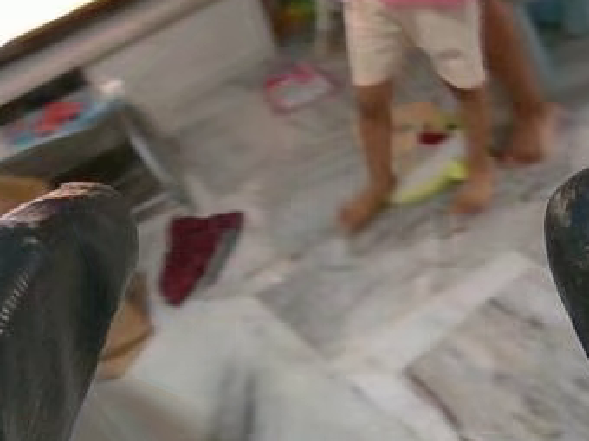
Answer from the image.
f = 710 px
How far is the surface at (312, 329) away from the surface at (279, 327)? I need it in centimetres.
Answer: roughly 6.4 centimetres
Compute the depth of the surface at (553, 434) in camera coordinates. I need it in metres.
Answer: About 0.960 metres.
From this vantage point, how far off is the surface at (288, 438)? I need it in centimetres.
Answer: About 107.3 centimetres from the camera.
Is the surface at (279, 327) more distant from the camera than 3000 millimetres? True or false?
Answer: False
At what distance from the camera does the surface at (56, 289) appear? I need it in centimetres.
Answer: The surface at (56, 289) sits about 7.6 centimetres away.
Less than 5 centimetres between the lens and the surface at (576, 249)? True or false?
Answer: False
